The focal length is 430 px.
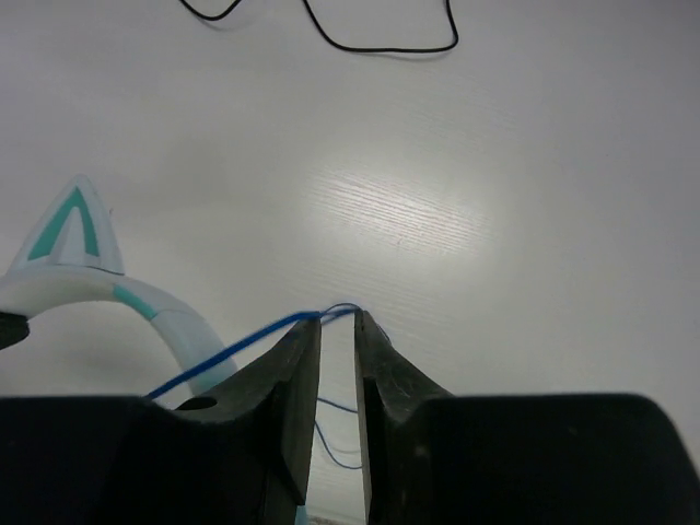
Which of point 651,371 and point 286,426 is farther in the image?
point 651,371

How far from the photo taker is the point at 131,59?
37.5 cm

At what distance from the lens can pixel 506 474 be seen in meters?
0.030

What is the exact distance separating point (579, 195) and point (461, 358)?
0.201 m

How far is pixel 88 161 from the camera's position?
14.24 inches

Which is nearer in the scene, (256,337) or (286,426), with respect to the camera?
(286,426)

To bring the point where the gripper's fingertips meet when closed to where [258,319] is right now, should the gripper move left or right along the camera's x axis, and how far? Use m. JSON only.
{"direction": "left", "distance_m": 0.075}

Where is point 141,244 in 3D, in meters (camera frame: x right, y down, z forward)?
(-0.177, -0.018, 0.362)

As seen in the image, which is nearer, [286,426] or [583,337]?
[286,426]

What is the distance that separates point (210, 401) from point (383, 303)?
0.315 meters

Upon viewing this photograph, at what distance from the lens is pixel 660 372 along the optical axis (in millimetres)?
418

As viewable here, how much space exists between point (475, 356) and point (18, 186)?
1.368ft

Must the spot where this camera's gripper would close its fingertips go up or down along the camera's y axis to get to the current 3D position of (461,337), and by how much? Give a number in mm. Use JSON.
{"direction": "down", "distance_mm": 46}

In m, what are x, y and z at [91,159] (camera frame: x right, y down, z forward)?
(-0.221, -0.090, 0.362)

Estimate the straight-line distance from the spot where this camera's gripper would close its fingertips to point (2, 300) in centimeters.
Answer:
14.5

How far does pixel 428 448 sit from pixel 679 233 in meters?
0.523

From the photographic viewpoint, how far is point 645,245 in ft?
1.406

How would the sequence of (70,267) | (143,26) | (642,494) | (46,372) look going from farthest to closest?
(143,26)
(46,372)
(70,267)
(642,494)

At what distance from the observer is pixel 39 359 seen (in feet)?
1.125

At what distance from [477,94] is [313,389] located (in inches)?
15.12

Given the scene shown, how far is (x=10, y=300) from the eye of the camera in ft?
0.591

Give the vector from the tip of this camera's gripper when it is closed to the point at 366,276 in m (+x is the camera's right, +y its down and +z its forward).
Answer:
(0.018, -0.010, 0.237)

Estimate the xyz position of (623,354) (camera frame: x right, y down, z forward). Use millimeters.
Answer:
(263, 86, 414)

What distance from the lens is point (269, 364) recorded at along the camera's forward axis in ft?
0.315

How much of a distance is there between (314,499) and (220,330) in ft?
0.534

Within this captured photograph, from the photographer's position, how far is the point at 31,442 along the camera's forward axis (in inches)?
1.25

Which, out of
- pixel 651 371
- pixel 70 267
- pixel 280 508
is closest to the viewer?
pixel 280 508
